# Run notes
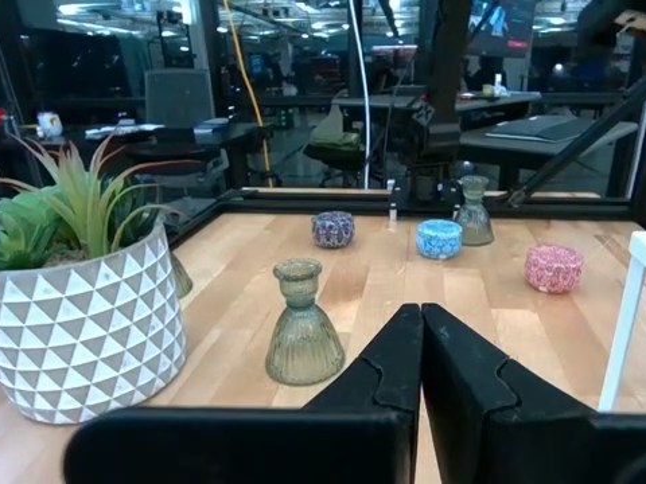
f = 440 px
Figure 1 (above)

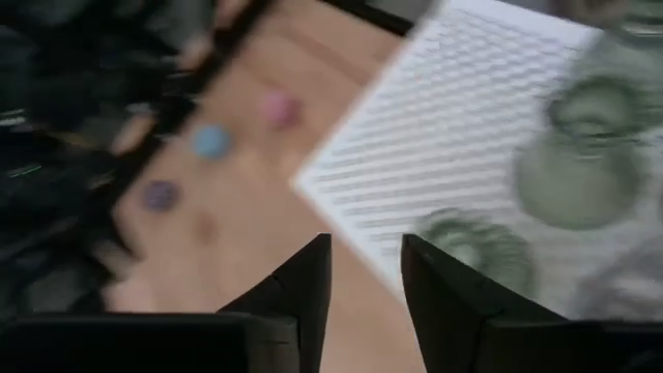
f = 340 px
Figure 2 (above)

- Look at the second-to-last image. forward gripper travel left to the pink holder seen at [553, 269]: 35.8 cm
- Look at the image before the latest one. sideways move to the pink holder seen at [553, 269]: right 18.8 cm
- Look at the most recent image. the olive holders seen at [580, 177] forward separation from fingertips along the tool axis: 10.9 cm
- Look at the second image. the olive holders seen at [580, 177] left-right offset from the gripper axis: right 14.9 cm
